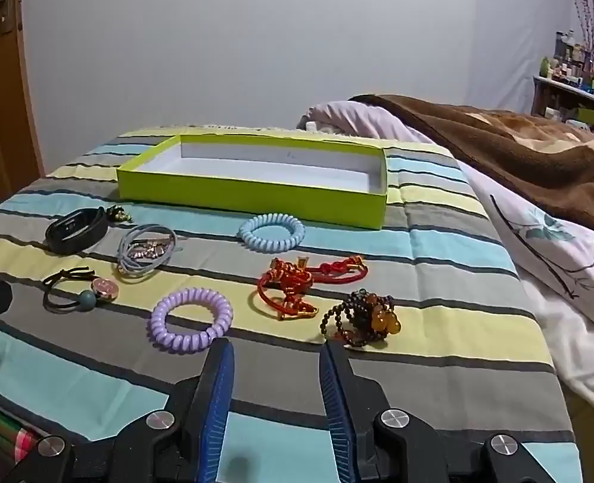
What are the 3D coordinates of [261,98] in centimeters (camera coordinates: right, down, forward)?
(-14.2, -60.4, 146.5)

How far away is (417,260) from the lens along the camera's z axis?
288mm

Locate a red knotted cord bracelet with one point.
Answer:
(301, 290)

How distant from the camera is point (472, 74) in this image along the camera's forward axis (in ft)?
5.649

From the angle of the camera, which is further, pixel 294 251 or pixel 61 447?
pixel 294 251

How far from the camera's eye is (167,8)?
1144mm

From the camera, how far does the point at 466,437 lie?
0.151 meters

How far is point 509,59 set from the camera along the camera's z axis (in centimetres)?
174.4

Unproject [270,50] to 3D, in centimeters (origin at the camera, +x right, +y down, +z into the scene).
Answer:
(-9.8, -79.0, 136.8)

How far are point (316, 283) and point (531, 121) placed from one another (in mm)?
1059

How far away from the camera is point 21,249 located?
11.06 inches

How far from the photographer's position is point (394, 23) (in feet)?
4.770

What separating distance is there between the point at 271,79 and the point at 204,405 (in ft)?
5.039

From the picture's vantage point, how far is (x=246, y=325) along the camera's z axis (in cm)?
22.0

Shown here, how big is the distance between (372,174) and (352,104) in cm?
46.7

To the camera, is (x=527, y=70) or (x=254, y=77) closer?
(x=254, y=77)

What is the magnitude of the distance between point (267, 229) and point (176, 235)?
0.081 meters

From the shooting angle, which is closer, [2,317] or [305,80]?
[2,317]
